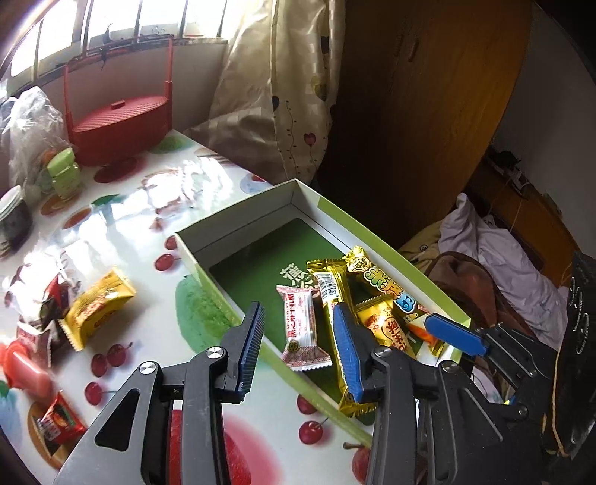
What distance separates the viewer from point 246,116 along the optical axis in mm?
529

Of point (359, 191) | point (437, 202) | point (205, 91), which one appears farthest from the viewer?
point (359, 191)

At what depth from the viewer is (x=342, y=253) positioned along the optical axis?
0.778 ft

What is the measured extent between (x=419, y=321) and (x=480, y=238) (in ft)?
2.957

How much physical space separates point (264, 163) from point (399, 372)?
1.953 ft

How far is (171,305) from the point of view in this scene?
0.164 m

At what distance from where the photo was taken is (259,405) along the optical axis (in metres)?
0.131

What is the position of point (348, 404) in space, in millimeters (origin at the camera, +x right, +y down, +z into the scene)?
(36, 104, 128)

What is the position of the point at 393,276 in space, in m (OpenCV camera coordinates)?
(0.099, 0.026, 0.217)

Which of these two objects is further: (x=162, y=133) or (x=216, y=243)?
(x=162, y=133)

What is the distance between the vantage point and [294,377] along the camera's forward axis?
0.402 feet

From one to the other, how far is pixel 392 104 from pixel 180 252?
826 millimetres

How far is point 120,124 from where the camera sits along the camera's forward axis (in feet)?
0.810

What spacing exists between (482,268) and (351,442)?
809 millimetres

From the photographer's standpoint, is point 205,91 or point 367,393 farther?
point 205,91

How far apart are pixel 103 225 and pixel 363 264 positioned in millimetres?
290

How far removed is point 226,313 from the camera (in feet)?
0.518

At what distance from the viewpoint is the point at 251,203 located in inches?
8.65

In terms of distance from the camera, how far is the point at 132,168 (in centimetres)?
27.5

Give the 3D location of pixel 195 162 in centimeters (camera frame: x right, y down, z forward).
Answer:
(-15.2, -13.3, 30.5)

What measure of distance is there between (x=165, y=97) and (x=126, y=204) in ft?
0.937

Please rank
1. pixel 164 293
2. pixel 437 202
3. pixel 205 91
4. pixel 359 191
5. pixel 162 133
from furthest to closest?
pixel 359 191 > pixel 437 202 > pixel 205 91 > pixel 162 133 > pixel 164 293
